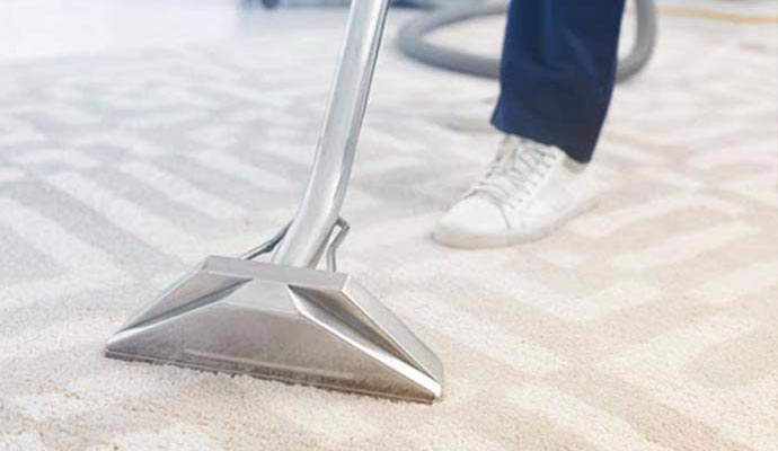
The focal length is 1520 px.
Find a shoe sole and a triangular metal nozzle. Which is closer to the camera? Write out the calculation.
Shoe sole: pixel (509, 237), depth ≈ 181.6 cm
Triangular metal nozzle: pixel (282, 332), depth ≈ 141.0 cm
Compare the depths: 141.0 < 181.6
Closer to the camera: triangular metal nozzle
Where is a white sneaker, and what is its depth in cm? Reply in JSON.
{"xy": [518, 197], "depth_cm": 186.4}
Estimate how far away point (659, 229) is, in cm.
191.5
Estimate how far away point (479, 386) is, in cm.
147.8
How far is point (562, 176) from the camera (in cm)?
193.0
